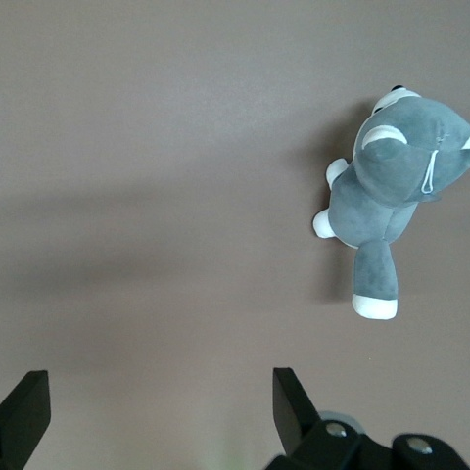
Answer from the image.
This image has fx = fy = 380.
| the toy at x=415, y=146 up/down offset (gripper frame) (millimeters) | up: 124 |
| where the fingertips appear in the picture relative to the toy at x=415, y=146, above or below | below |
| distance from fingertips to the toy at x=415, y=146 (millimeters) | 353 |
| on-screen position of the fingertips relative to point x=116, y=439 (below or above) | above |
